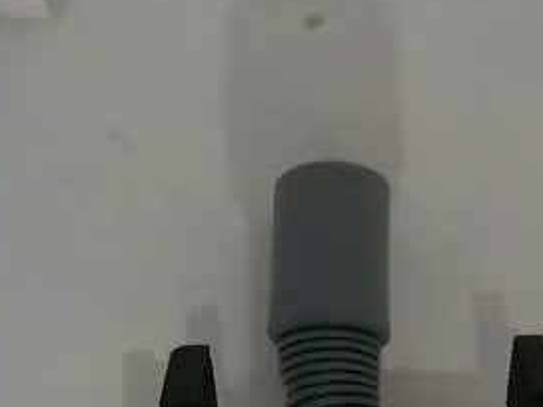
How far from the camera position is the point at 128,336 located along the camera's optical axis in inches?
8.42

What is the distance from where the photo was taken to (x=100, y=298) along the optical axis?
0.22 metres

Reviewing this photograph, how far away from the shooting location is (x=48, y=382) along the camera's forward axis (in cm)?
21.1

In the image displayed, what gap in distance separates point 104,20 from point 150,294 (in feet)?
0.28

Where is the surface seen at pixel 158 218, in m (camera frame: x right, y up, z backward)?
(-0.031, -0.005, -0.224)

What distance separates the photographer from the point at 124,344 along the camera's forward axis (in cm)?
21.3

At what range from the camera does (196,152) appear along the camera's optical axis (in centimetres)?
22.9

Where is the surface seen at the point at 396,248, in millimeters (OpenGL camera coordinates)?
(35, -13, -216)

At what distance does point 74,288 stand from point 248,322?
0.05 m

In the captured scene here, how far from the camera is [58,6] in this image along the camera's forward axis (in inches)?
9.68

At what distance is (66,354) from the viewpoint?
0.700ft

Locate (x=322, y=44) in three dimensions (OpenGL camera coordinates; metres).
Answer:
(0.015, 0.046, -0.235)

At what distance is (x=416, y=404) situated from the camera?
203mm

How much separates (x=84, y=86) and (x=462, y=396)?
5.48 inches

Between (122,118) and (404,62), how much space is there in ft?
0.27

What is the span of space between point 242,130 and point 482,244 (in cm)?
7.5

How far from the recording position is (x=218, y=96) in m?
0.23

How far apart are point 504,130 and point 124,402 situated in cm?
12.9
